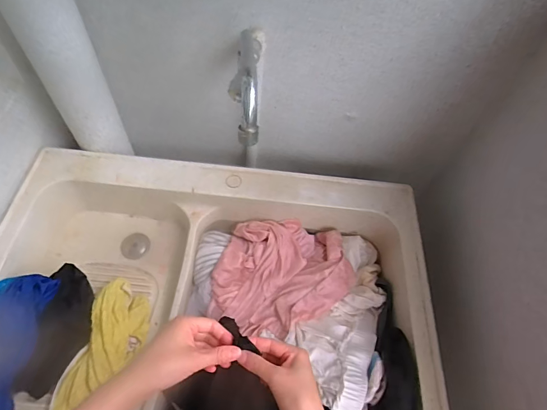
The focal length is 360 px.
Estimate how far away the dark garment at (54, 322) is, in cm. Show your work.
Opposite edges: (80, 269), (35, 398)
True size ≈ 24.2 cm
Size in the image = √((80 − 35)² + (398 − 269)²) = 137 px
Depth = focal length × true size / size in the image = 360 × 24.2 / 137 = 63.6 cm
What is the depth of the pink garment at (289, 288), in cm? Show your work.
Opposite edges: (211, 280), (355, 280)
True size ≈ 30.9 cm
Size in the image = 355 − 211 = 144 px
Depth = focal length × true size / size in the image = 360 × 30.9 / 144 = 77.2 cm
